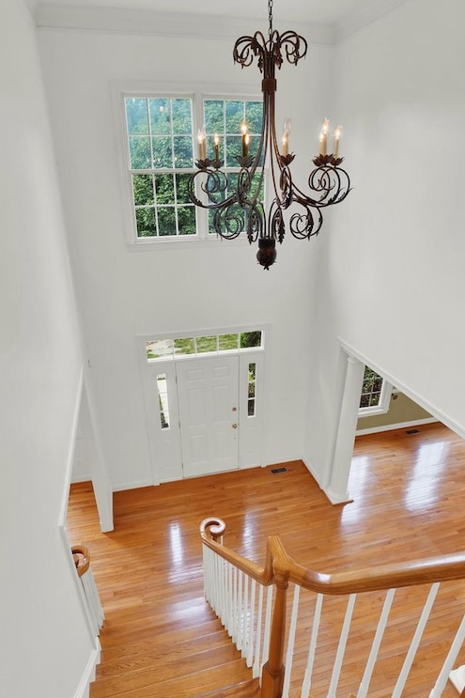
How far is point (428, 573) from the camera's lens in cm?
121

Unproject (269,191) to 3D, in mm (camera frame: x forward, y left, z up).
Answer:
(4642, -397, 1714)

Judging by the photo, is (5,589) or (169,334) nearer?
(5,589)

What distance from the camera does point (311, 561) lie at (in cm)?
443

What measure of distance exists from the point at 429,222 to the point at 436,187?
0.24 meters

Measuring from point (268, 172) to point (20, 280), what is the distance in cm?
300

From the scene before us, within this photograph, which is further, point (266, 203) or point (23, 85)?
point (266, 203)

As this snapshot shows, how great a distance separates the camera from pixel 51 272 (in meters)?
3.14

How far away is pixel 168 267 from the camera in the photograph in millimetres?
4552

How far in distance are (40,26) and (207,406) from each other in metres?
4.06

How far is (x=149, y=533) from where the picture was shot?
482cm

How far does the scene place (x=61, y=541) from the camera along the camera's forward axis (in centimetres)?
251

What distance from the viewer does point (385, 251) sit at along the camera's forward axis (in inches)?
147

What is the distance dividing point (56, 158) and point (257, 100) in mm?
2042

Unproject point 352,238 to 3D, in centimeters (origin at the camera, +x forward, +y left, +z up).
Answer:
(423, -119, 110)

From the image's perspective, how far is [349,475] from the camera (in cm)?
561

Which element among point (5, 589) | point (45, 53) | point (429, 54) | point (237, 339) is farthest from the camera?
point (237, 339)

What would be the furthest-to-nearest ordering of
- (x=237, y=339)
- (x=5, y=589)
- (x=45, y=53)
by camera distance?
(x=237, y=339) → (x=45, y=53) → (x=5, y=589)

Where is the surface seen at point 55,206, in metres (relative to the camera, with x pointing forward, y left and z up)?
(3.64, 1.53, 1.23)

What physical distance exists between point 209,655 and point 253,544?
69.3 inches

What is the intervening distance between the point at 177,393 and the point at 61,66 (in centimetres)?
343

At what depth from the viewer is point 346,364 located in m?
4.79

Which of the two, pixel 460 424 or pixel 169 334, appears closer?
pixel 460 424
